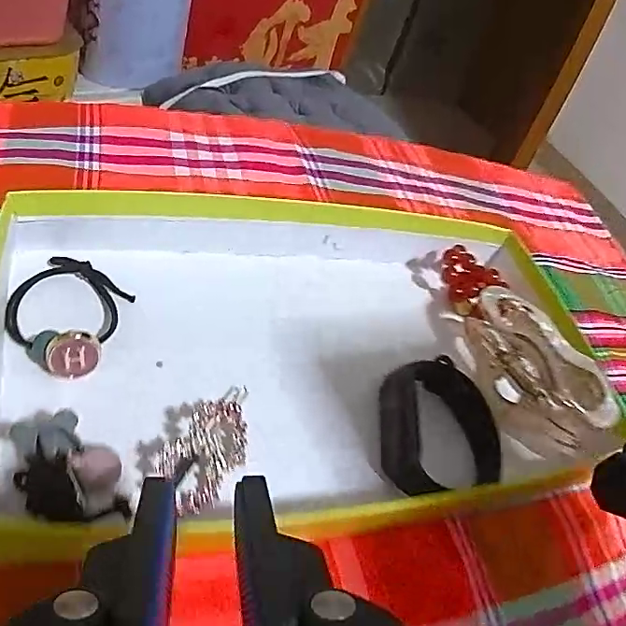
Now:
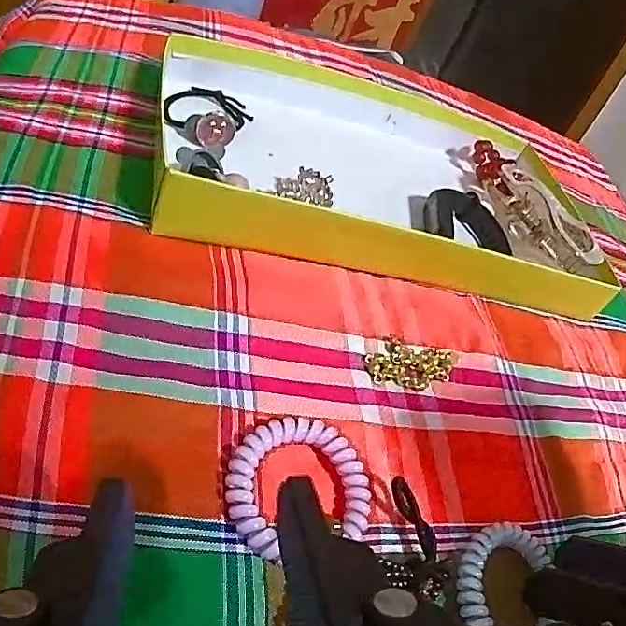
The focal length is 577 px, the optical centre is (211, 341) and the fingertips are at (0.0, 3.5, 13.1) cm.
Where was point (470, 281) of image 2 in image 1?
[444, 514]
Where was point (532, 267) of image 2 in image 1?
[532, 481]
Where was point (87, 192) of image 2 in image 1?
out of view
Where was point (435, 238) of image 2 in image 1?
[400, 500]
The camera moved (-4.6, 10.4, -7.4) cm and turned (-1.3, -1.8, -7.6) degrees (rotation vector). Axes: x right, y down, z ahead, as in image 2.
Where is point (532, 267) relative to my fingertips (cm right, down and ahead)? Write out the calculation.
In image 1: (532, 481)
Lens distortion: too large to triangulate
Depth ≈ 26.4 cm
Right of the camera ≈ 16.6 cm
Down from the camera ≈ -3.9 cm
Offset = (right, down, depth) − fingertips = (16.6, -3.9, 26.4) − (0.0, 3.5, 13.1) = (16.6, -7.4, 13.3) cm
Would the fingertips close on that exact spot? no
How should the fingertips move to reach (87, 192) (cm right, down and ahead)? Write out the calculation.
In image 1: out of view, so can't triangulate
Depth ≈ 25.0 cm
Right of the camera ≈ -5.6 cm
Down from the camera ≈ -6.8 cm
Offset = (right, down, depth) − fingertips = (-5.6, -6.8, 25.0) − (0.0, 3.5, 13.1) = (-5.6, -10.3, 11.9) cm
Would the fingertips close on that exact spot? no
